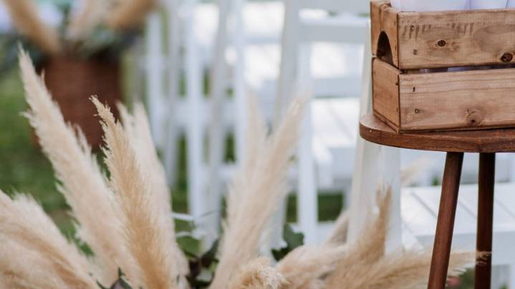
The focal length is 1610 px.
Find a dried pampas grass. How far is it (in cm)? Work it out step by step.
Pixel: (75, 177)
Edges: (21, 50), (116, 277)
Size in pixels = sqrt((116 - 21)^2 + (277 - 50)^2) = 246 px
Actual size: about 36.7 cm
Distance = focal length * actual size / size in pixels = 1610 * 36.7 / 246 = 240.2 cm
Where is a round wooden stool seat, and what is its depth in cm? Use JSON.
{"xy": [502, 136], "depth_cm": 204.2}
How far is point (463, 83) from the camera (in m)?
2.06
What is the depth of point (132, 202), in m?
2.14
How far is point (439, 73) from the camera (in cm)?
206.1
